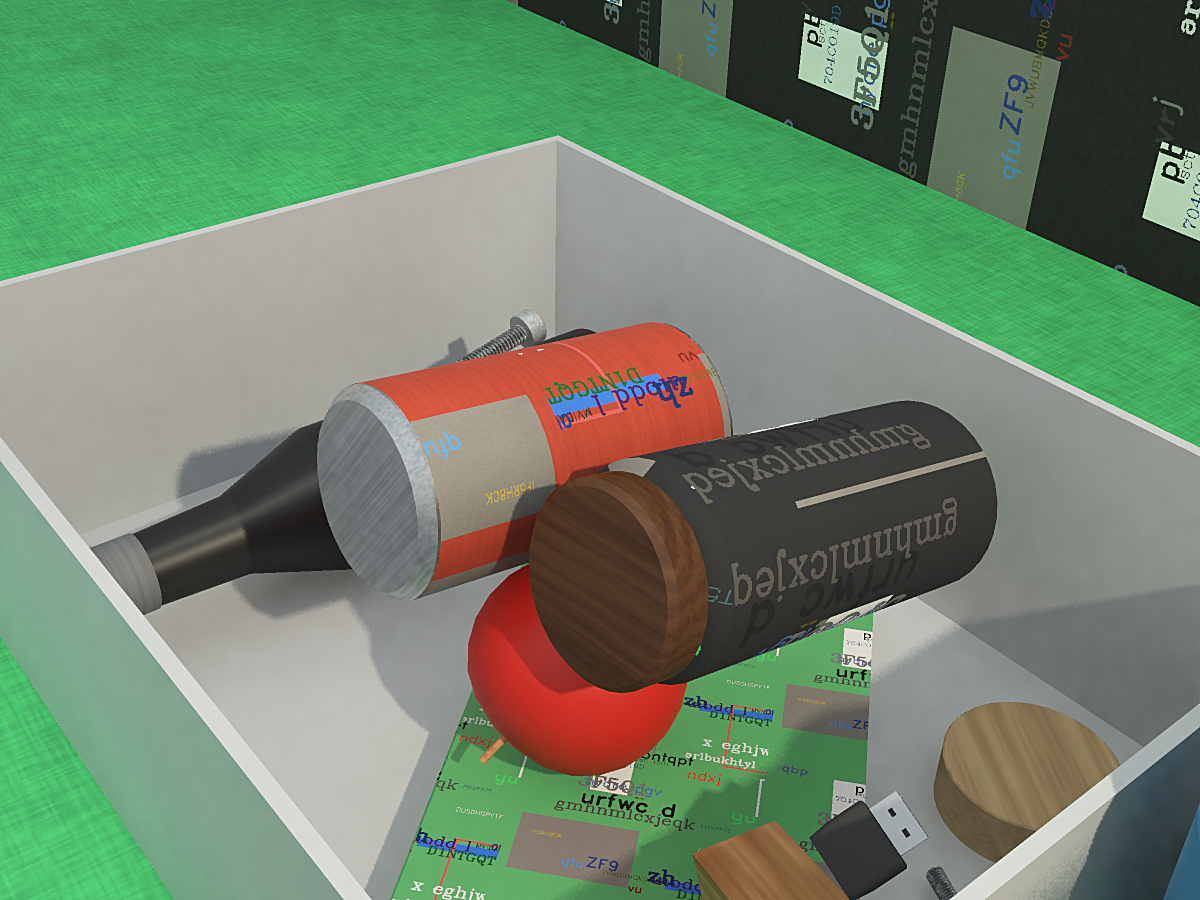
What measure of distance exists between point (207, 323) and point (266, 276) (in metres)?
0.031

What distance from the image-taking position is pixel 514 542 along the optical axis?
406mm

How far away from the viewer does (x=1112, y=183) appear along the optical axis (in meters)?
0.803

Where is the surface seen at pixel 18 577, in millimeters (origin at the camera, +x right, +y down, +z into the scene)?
(-191, 42, 453)

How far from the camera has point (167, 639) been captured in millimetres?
521

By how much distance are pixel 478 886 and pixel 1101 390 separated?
442 mm

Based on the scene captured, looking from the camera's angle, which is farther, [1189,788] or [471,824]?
[471,824]

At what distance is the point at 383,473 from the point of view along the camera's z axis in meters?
0.392

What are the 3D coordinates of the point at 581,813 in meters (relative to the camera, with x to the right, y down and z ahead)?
(-0.006, 0.114, 0.433)

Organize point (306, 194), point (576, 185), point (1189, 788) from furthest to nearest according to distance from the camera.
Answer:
1. point (306, 194)
2. point (576, 185)
3. point (1189, 788)

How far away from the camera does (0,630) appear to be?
0.519 meters

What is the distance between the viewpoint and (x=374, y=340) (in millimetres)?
627

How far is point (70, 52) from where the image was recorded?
1.105 meters

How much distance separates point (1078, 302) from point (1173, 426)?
0.131m

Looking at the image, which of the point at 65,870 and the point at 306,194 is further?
the point at 306,194

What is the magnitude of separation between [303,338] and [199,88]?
52.4 centimetres

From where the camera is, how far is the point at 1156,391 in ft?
2.301
